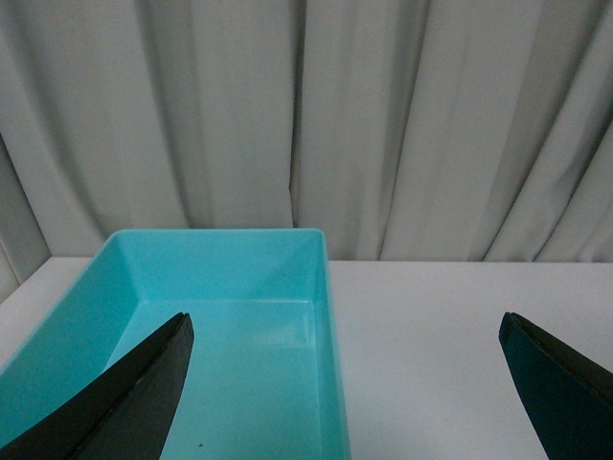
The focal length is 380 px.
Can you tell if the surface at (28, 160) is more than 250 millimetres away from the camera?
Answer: yes
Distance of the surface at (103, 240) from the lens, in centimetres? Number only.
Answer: 56
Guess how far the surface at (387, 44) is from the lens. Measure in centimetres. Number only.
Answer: 40
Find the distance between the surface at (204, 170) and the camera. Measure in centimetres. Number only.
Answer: 49
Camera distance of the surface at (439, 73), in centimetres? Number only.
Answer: 41
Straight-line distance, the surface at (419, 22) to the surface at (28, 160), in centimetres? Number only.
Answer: 50
